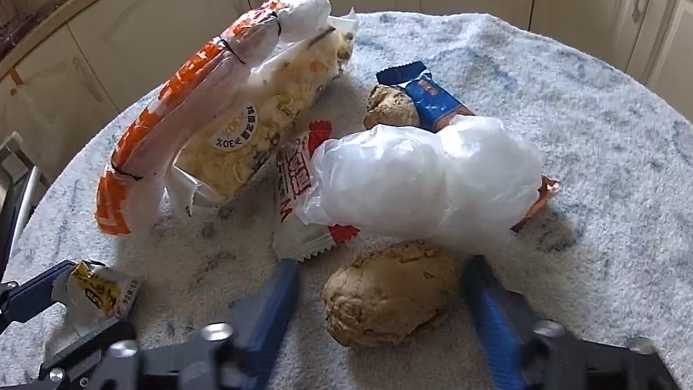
Question: Reading the scene left to right like a line of text, which comes first, the blue wrapper at pixel [436, 106] or the colourful fruit snack wrapper at pixel [296, 240]? Return JSON.
Answer: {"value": "the colourful fruit snack wrapper"}

Question: If the camera rolled a half turn around its lens axis, which side of the image would the white bag at pixel [455, 185] be on, left or right? Return JSON.
Answer: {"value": "left"}

Question: Pick the item nearer the photo's left edge: the colourful fruit snack wrapper at pixel [296, 240] or the blue wrapper at pixel [436, 106]? Return JSON.
Answer: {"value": "the colourful fruit snack wrapper"}

Question: Should someone behind the camera, looking the same way, grab the white bag at pixel [455, 185] with their right or left hand to avoid reaching across their body? Return JSON.
Answer: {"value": "right"}

